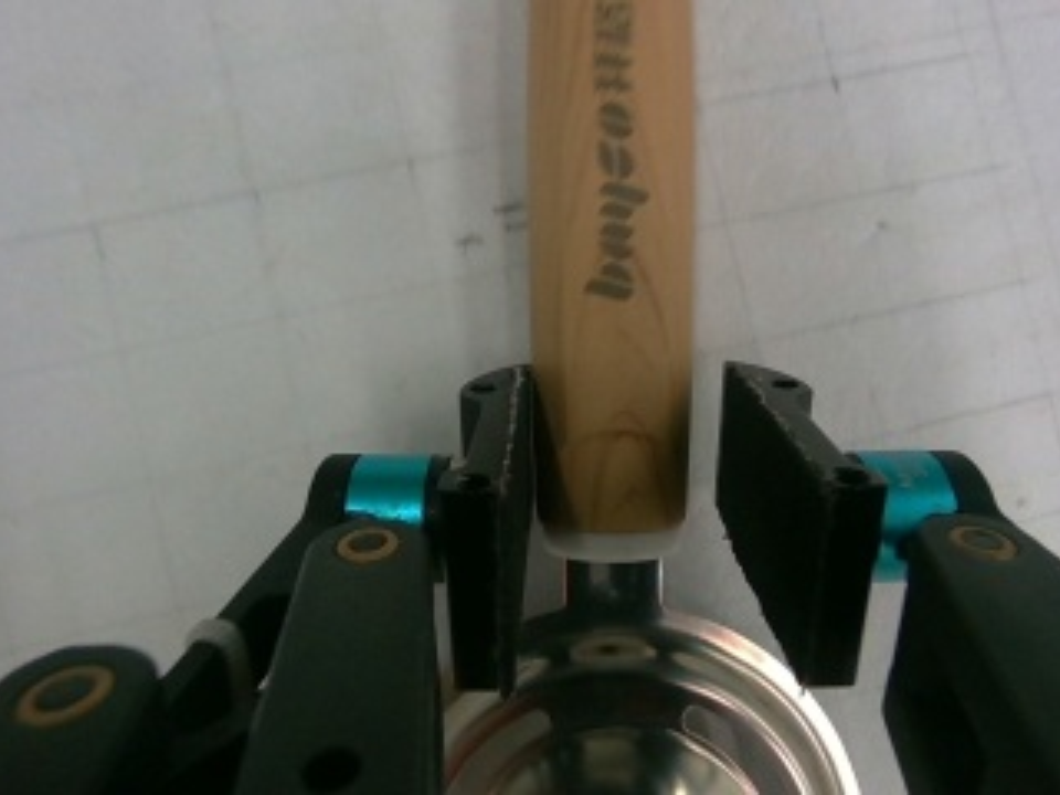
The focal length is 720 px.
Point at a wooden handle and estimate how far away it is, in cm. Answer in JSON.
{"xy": [607, 44], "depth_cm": 8.5}
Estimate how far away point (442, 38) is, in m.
0.113
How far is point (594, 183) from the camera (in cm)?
8.5
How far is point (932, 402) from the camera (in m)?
0.118
